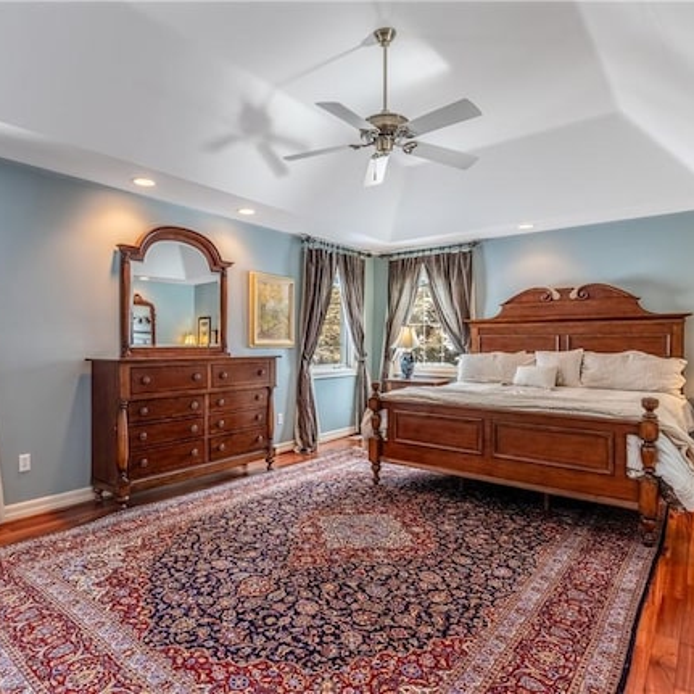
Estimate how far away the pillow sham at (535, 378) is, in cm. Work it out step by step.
Edges: (513, 375), (556, 378)
Physical span ≈ 39.4 cm
Apparent span = √((556 − 513)² + (378 − 375)²) = 43 px
Focal length ≈ 500 px
Distance = focal length × physical span ÷ apparent span = 500 × 39.4 ÷ 43 = 458.1 cm
